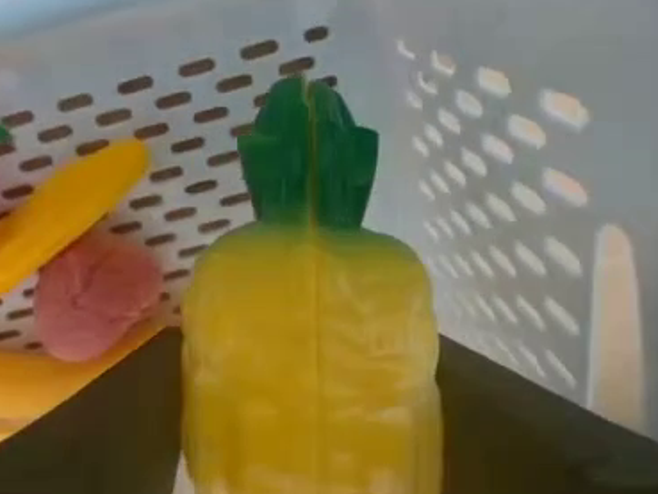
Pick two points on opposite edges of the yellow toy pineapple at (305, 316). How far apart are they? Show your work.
Actual size ≈ 3.8 cm
Opposite edges: (184, 316), (434, 316)
Size in pixels = 434 - 184 = 250 px
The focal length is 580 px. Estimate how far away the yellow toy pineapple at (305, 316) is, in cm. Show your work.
Distance = focal length · actual size / size in pixels = 580 · 3.8 / 250 = 8.8 cm
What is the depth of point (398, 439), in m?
0.083
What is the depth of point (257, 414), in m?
0.084
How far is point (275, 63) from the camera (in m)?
0.130
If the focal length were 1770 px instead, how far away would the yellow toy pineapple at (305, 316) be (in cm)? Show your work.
Distance = focal length · actual size / size in pixels = 1770 · 3.8 / 250 = 26.9 cm
